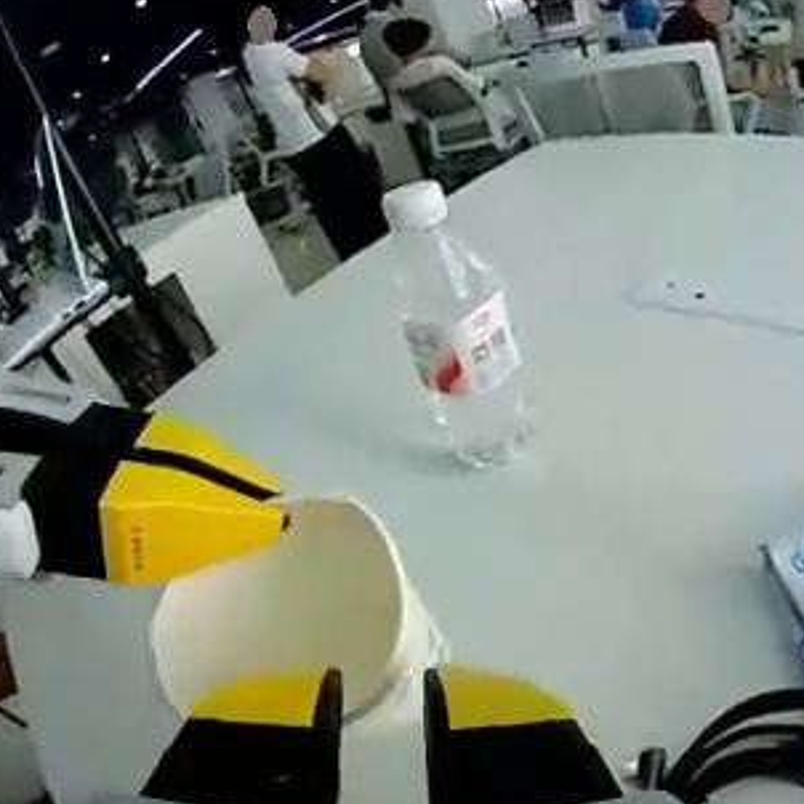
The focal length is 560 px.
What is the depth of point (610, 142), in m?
0.90
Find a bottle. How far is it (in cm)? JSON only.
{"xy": [461, 342], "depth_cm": 31.1}
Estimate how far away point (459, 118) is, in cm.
275.9
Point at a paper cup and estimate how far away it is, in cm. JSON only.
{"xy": [219, 613], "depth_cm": 14.6}
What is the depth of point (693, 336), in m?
0.39
